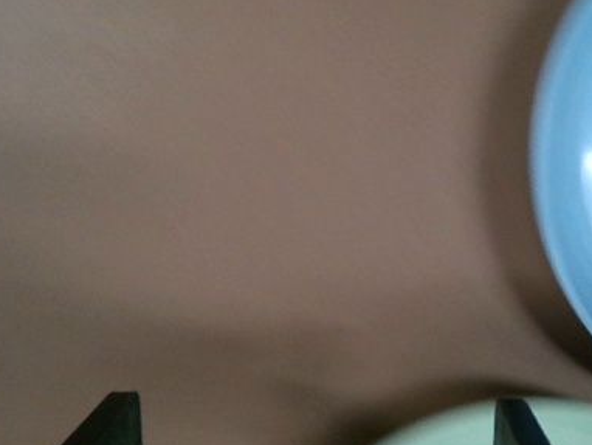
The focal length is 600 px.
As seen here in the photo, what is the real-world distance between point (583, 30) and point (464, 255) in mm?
95

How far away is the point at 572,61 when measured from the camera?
213 mm

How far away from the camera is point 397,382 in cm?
22.8

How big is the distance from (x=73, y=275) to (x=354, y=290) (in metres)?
0.102

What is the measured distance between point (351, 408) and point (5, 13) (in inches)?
7.48

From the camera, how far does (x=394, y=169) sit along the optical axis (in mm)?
223

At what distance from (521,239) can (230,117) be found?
119 mm

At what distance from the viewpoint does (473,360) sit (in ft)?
0.747

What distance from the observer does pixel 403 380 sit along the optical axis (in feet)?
0.750

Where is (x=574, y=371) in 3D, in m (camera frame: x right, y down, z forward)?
(0.109, 0.059, 0.228)

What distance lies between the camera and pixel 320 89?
22.1cm

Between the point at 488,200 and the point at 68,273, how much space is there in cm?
15.7

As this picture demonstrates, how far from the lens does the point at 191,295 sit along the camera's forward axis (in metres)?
0.226

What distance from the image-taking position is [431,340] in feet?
0.745

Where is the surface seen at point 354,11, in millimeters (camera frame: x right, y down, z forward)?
(22, -78, 218)

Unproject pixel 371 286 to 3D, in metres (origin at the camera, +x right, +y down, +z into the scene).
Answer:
(0.029, 0.024, 0.226)

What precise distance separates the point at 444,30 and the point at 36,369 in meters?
0.194

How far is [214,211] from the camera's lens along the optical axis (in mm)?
224
